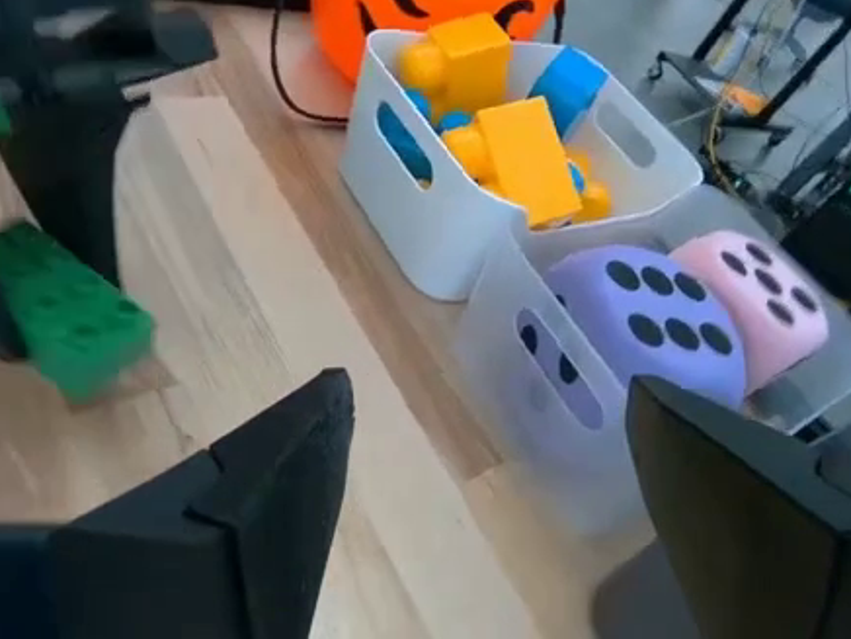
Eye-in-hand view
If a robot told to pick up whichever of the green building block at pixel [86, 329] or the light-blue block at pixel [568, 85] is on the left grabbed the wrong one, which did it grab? The light-blue block
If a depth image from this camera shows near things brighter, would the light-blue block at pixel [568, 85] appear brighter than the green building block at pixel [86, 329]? No
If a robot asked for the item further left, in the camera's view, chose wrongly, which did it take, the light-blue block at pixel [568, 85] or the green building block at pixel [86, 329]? The light-blue block
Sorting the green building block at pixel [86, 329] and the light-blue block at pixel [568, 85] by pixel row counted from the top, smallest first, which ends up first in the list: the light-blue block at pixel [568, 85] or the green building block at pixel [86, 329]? The light-blue block
